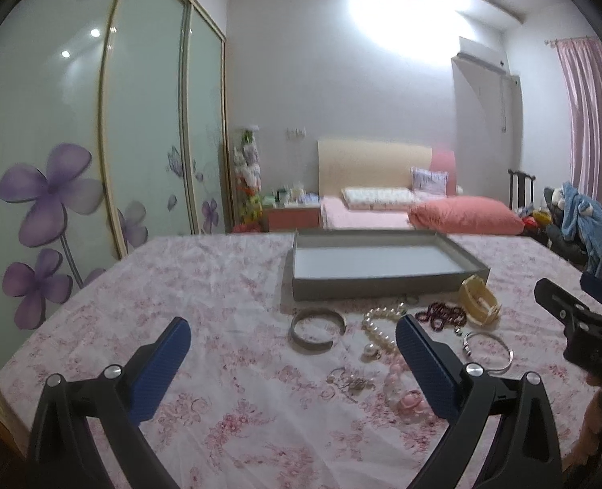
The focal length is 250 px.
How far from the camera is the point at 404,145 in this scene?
214.3cm

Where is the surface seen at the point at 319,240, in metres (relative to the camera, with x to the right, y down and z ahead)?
(0.037, -0.008, 0.508)

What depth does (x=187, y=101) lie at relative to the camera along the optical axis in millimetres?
1306

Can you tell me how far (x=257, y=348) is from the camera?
0.805 ft

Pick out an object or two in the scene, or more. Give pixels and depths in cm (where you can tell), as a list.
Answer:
- thin silver hoop [490,350]
- white pearl bracelet [382,322]
- wide silver bangle [317,328]
- small tangled chain [350,380]
- cream bangle [479,304]
- shallow grey box [380,288]: 32.4 cm

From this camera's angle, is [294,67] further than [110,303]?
Yes

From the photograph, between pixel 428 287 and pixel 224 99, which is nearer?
pixel 428 287

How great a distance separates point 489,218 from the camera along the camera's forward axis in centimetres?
114.2

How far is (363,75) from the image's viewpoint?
1.967 meters

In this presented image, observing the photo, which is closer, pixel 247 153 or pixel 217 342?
pixel 217 342

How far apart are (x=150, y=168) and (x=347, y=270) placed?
1188mm

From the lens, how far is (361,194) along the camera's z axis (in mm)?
2022

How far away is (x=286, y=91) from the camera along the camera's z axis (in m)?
2.048

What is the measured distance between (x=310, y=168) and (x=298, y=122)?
46.8 cm

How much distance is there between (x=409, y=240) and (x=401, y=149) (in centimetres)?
202.7

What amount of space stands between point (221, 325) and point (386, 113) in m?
2.470

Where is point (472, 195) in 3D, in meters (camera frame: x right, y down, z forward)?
(1.986, -0.577, 2.318)

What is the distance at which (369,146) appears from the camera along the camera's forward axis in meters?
2.164
